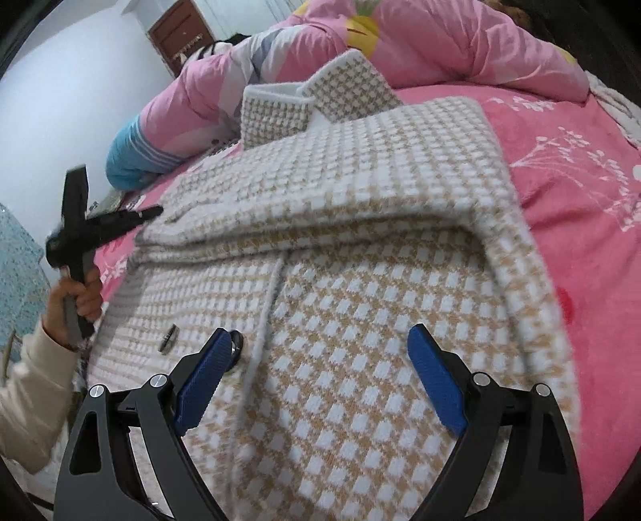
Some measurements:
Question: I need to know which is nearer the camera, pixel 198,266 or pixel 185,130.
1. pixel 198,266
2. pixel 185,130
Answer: 1

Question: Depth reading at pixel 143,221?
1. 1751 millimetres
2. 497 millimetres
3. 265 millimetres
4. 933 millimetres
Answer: 3

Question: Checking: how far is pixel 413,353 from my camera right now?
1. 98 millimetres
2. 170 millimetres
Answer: 1

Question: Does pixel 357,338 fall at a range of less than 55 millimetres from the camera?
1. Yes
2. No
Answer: 2

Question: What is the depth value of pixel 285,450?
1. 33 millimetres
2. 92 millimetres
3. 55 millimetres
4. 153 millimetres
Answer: 2

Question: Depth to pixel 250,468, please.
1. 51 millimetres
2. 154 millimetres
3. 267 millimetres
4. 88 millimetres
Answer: 4

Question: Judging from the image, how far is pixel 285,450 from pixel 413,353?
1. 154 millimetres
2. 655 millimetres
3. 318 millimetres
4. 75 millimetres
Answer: 4

